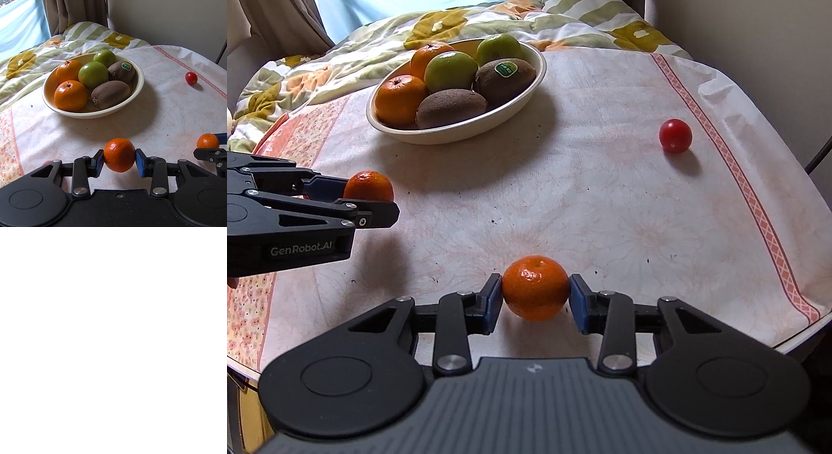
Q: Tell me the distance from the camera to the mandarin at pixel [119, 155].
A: 128 mm
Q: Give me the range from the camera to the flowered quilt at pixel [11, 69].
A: 678 mm
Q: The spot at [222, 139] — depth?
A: 153 mm
